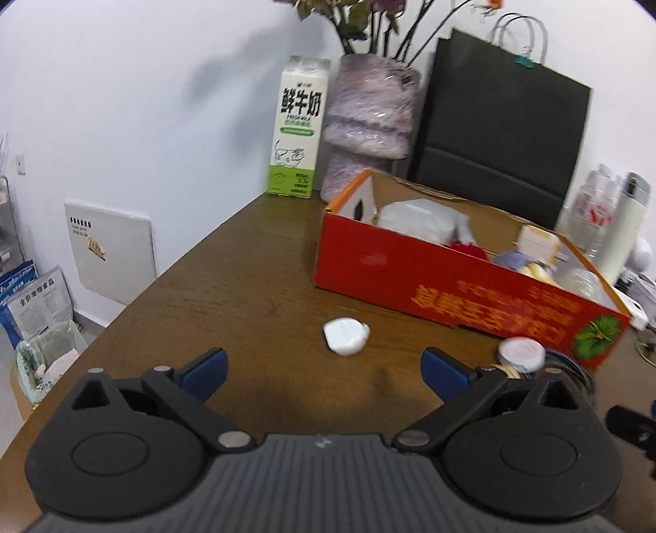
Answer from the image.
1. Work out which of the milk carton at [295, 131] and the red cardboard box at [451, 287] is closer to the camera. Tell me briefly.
The red cardboard box, I think.
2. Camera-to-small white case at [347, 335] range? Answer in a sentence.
I'd say 8.2 inches.
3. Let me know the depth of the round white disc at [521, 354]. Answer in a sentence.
I'd say 8.3 inches.
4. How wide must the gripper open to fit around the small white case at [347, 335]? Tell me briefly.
Approximately 1.3 inches.
